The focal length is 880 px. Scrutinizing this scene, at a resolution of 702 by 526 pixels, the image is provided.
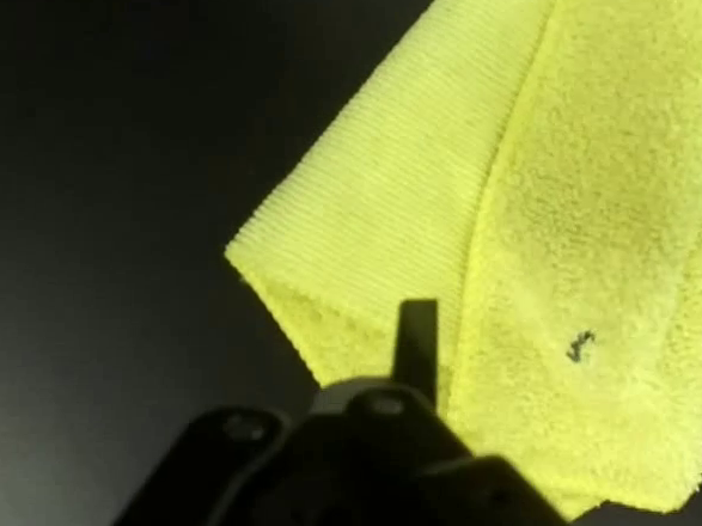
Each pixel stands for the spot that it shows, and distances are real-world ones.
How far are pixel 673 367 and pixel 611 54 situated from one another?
7.8 centimetres

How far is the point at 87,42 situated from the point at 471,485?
0.17 meters

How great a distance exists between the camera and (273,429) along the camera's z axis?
0.12 metres

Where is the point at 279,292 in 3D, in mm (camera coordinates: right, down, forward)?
(-17, 7, 222)

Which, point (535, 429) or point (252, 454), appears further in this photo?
point (535, 429)

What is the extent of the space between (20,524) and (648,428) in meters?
0.17

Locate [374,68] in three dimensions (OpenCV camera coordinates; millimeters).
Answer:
(6, -50, 224)

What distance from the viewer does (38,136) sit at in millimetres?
233

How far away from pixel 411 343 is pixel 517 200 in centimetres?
7.8

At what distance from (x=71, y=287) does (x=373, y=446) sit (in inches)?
5.68

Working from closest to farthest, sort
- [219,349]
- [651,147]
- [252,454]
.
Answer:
[252,454]
[651,147]
[219,349]

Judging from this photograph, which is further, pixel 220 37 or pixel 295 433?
pixel 220 37

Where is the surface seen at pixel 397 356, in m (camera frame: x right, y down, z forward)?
(0.008, 0.015, 0.139)

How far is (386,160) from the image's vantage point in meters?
0.22

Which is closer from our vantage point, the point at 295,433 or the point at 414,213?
the point at 295,433

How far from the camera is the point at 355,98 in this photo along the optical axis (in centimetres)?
22.0

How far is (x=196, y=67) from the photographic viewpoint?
0.23 m

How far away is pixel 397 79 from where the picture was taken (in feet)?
0.71

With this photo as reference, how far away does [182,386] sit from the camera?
238 millimetres

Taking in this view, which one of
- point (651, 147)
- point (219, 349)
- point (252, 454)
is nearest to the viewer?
point (252, 454)

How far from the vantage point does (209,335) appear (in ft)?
0.77

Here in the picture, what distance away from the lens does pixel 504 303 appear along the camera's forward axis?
8.32 inches
